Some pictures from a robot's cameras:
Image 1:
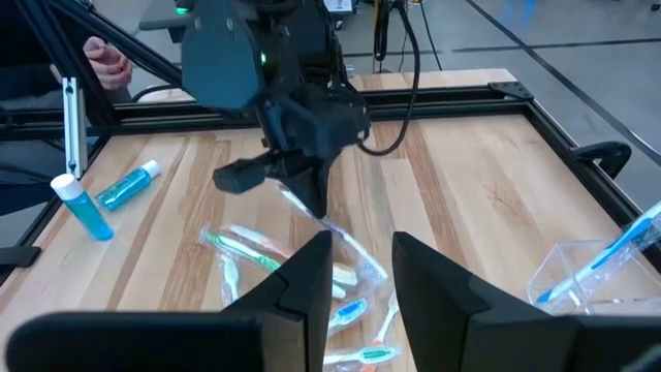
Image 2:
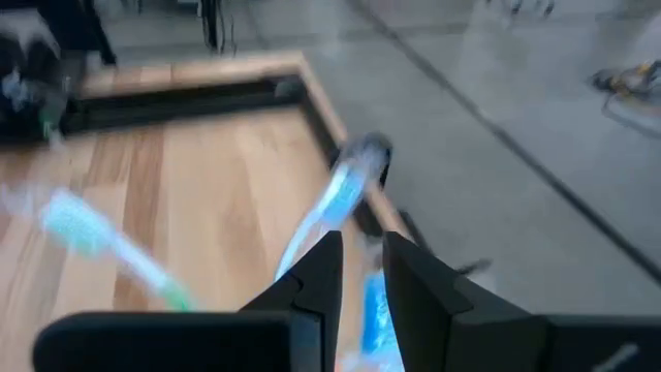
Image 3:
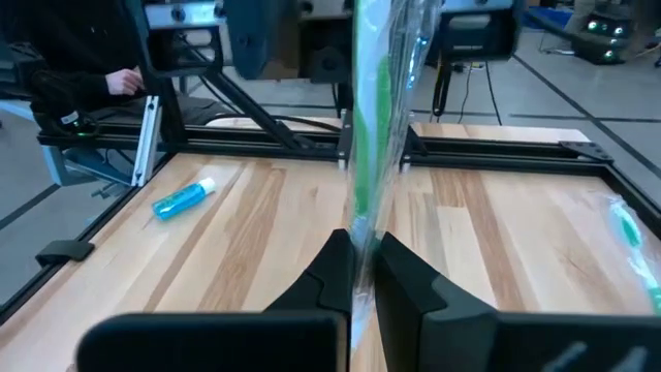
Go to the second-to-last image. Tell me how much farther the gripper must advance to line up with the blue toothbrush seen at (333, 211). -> The blue toothbrush seen at (333, 211) is 5.6 centimeters ahead.
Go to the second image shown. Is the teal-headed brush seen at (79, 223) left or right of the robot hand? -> Left, judging by the image.
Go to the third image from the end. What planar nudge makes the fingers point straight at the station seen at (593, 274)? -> 22.5 centimeters right and 12.3 centimeters down in the end effector's frame.
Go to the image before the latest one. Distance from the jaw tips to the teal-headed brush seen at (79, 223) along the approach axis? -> 4.4 centimeters ahead.
